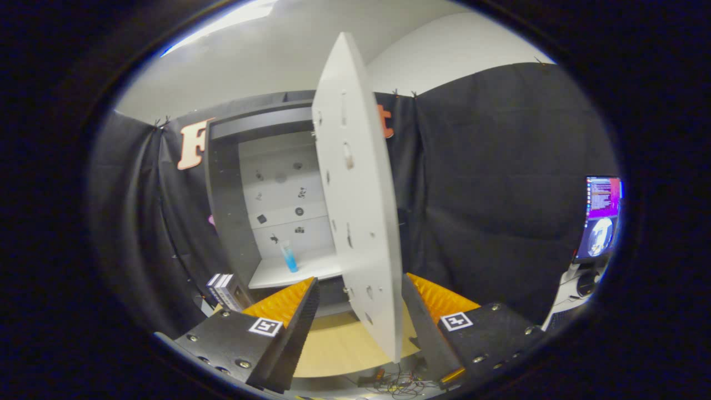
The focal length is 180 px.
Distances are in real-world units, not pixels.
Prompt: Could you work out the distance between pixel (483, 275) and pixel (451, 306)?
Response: around 992 mm

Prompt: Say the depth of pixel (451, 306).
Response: around 85 mm

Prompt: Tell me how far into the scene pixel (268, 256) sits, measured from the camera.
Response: around 697 mm

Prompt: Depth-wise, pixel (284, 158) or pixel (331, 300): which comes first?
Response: pixel (331, 300)

